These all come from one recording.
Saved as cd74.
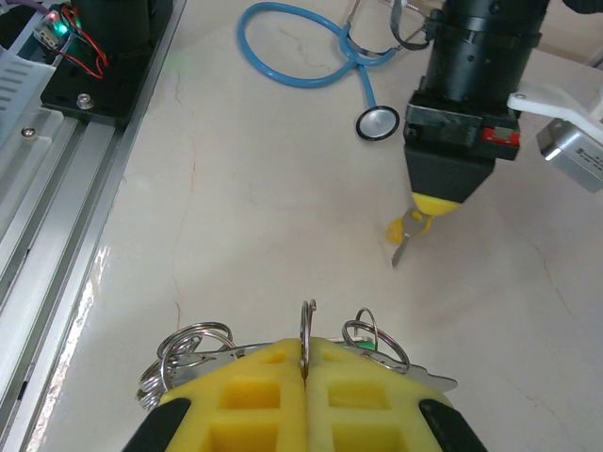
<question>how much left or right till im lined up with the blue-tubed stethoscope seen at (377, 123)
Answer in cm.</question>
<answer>7.7 right</answer>
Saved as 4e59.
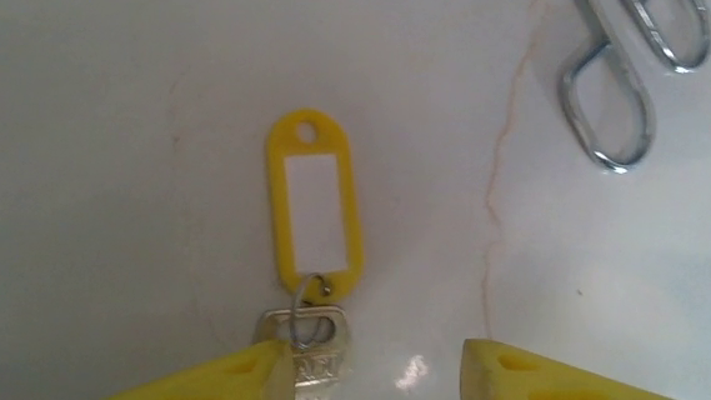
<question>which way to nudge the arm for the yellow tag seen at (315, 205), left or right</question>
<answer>left</answer>
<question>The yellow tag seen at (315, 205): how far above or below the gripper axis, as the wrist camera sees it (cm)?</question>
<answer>1.2 up</answer>
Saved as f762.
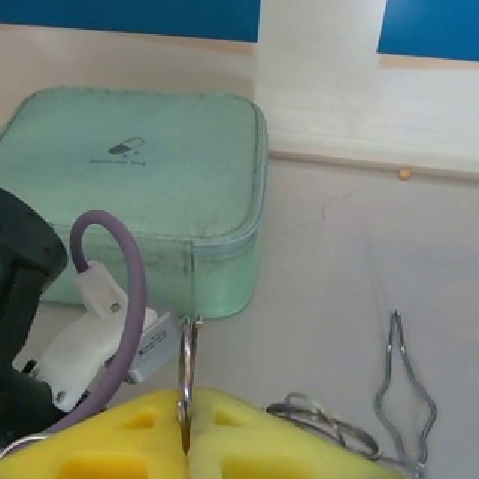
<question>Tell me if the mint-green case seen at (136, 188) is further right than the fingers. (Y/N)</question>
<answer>N.</answer>
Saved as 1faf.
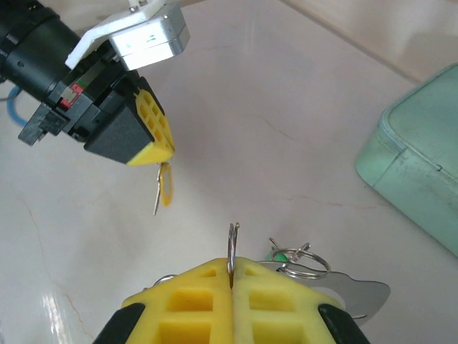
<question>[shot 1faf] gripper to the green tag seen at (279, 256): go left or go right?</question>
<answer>right</answer>
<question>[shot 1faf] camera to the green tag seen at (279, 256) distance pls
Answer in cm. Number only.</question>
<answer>33.0</answer>
